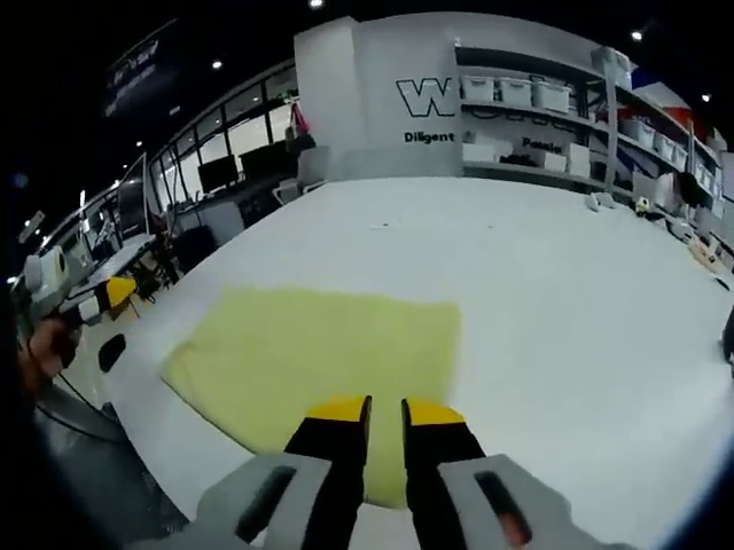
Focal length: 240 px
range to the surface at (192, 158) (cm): 325.8
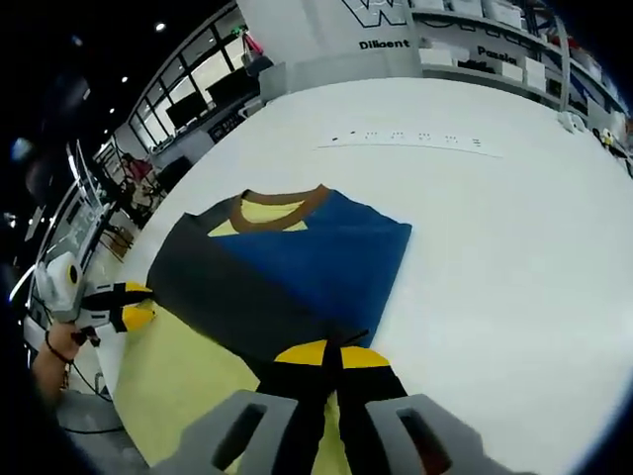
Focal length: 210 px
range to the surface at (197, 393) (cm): 12.4
